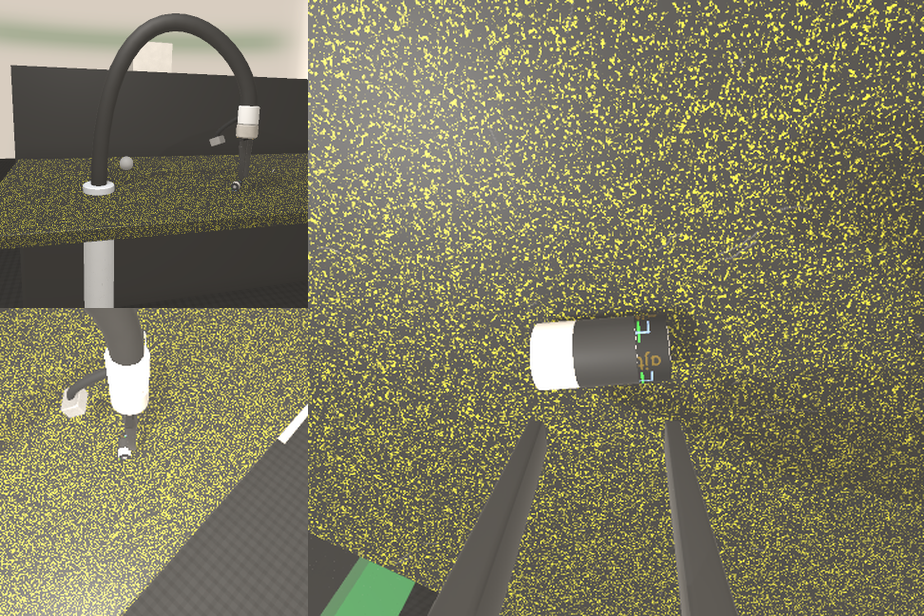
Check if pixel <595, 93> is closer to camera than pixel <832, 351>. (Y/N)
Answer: Y
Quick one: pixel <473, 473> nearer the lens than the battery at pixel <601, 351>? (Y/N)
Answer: N
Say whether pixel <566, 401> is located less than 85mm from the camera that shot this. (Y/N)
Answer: N
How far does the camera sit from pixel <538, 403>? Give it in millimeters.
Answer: about 161mm
